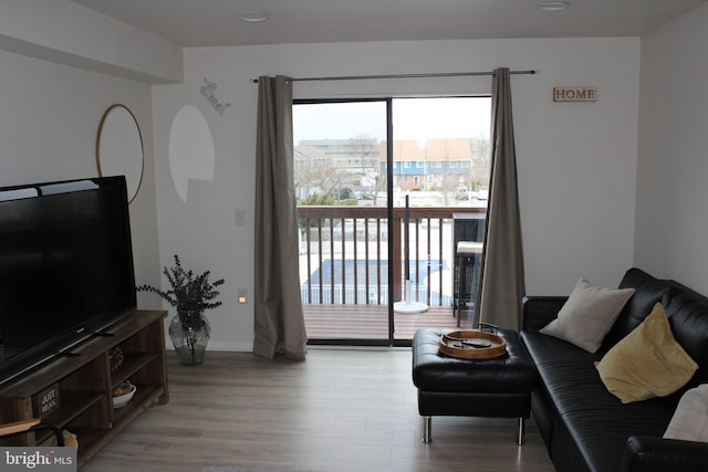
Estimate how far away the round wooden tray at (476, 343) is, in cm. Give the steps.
Endpoints: (438, 344), (506, 344)
Physical size: about 39.7 cm
Apparent size = 506 - 438 = 68 px
Focal length: about 610 px
Depth = focal length * physical size / apparent size = 610 * 39.7 / 68 = 356.1 cm
